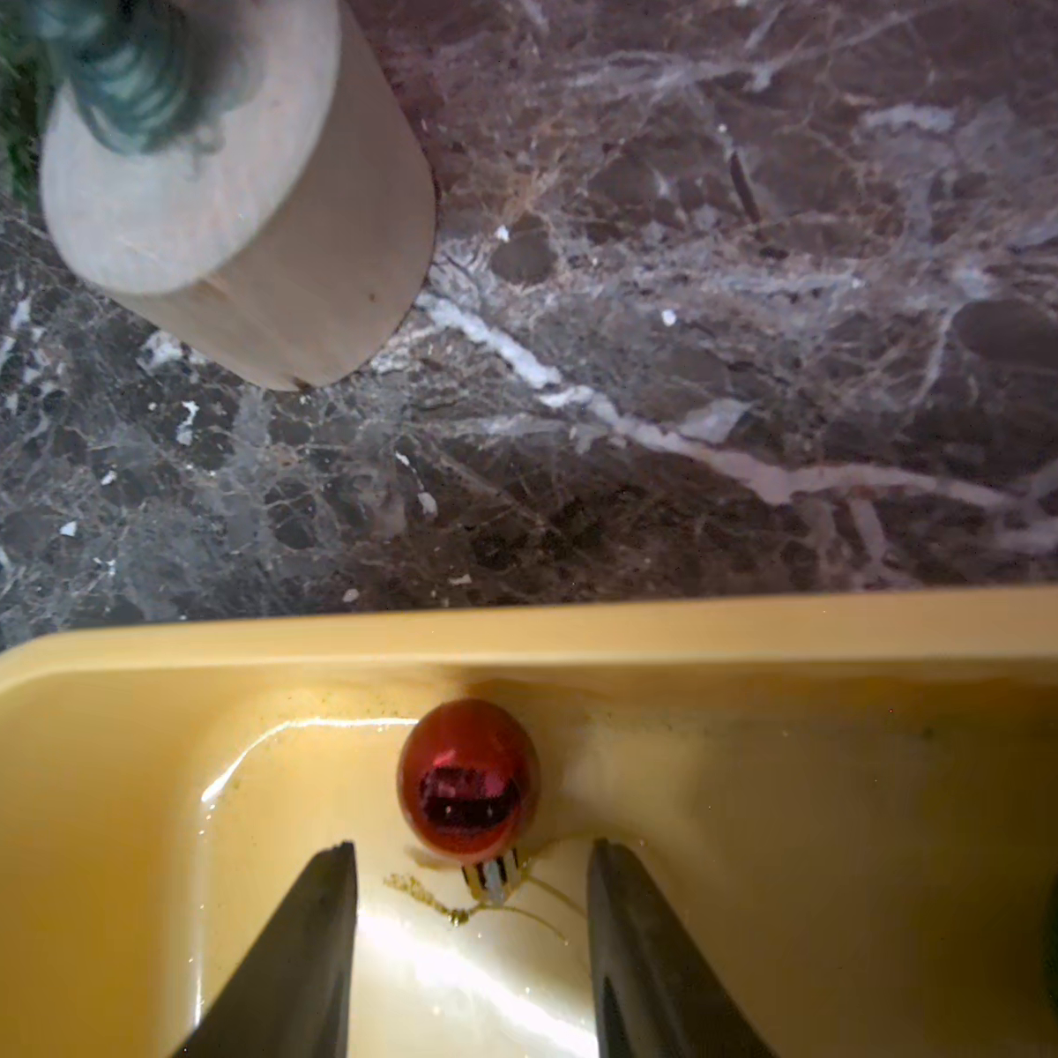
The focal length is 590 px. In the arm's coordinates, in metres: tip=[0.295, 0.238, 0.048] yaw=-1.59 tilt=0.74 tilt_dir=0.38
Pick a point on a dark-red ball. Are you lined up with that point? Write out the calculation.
Dark-red ball: at (469, 778)
Going straight down, the gripper lands at: (488, 862)
Gap right in the image ~ -0.002 m
Gap up in the image ~ 0.014 m
Image right, in the arm's axes = (cos(yaw), sin(yaw)) = (cos(-1.59), sin(-1.59)) = (-0.019, -1.000)
Image up, in the arm's axes = (-sin(yaw), cos(yaw)) = (1.000, -0.019)
Move = gap right * image right + gap up * image up = -0.002 * (-0.019, -1.000) + 0.014 * (1.000, -0.019) = (0.014, 0.002) m
New position = tip + move = (0.295, 0.238) + (0.014, 0.002) = (0.309, 0.240) m
Length of the move = sqrt(0.014**2 + 0.002**2) = 0.014 m
Lined up (within 0.02 m)? 0.014 < 0.02, so yes
